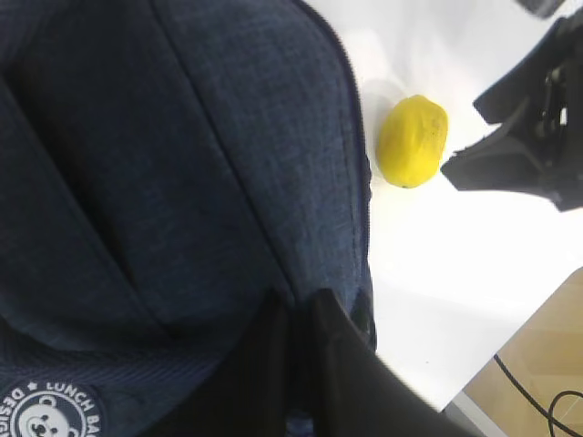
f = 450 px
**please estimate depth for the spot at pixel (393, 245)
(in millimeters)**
Approximately 366 mm.

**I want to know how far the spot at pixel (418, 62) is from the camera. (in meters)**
That's 0.363 m.

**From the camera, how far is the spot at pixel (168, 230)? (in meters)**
Close to 0.110 m.

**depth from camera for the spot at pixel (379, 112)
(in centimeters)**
I'd estimate 35.1 cm.

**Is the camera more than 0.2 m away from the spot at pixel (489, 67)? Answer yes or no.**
yes

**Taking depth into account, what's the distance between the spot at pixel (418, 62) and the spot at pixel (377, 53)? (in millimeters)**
Around 38 mm.

